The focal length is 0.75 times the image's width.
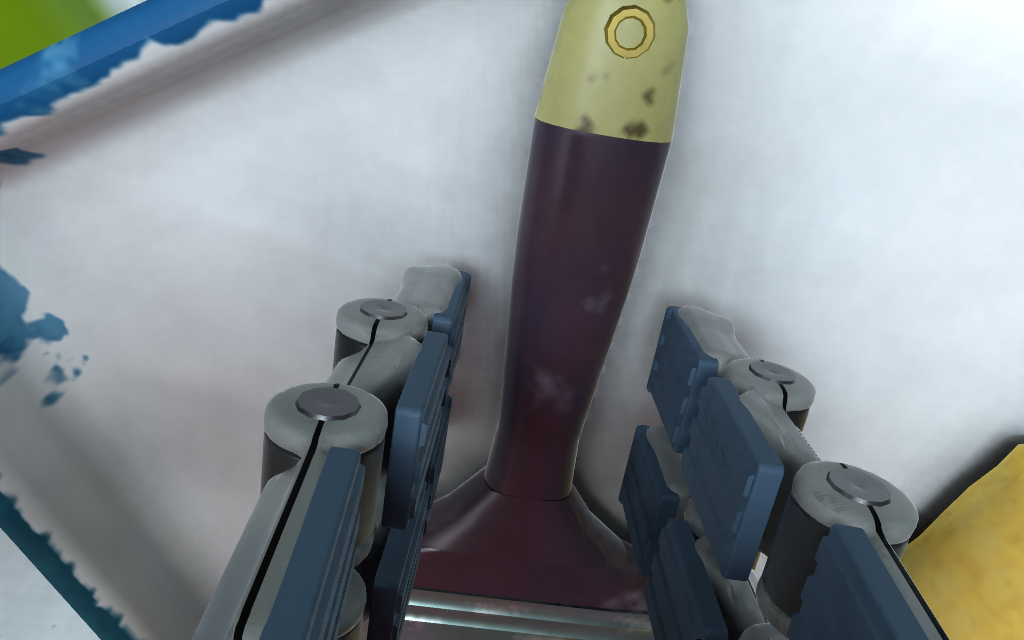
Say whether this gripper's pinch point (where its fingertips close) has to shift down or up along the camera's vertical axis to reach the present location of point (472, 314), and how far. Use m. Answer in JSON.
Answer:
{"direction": "up", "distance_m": 0.024}

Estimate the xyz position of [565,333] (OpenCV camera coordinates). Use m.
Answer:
(0.011, 0.003, 0.160)

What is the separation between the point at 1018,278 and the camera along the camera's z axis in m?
0.173

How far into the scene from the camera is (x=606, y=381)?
0.603 feet

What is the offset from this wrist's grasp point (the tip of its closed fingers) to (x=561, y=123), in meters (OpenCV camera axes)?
(0.002, -0.059, -0.005)

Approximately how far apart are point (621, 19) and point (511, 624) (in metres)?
0.143

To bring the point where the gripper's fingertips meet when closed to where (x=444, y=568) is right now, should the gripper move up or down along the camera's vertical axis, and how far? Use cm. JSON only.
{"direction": "down", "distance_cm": 3.8}

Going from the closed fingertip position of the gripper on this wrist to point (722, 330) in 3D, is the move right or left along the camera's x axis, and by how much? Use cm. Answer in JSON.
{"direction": "right", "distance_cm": 3.3}

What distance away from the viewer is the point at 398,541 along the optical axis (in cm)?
11.8

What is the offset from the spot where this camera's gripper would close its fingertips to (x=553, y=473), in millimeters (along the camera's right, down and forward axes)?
(2, 13, 29)

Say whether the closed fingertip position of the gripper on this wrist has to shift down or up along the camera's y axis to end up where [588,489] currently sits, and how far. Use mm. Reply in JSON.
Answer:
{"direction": "down", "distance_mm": 21}

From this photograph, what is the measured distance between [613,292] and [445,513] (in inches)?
2.74

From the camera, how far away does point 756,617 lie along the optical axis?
4.61 inches

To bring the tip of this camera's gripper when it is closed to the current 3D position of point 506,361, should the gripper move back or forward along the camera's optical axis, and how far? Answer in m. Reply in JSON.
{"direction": "forward", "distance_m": 0.021}

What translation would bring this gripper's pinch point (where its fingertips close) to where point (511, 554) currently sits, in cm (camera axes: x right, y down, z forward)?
(-0.8, 3.4, 3.8)

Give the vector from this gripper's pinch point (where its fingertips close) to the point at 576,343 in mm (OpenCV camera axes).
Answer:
(6, -17, 14)

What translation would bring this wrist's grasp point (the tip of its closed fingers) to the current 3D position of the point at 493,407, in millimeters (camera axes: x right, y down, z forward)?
(-12, -1, 40)

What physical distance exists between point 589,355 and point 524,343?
0.046 ft

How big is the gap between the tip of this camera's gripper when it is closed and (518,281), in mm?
33

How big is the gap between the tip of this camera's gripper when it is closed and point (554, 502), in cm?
3.9
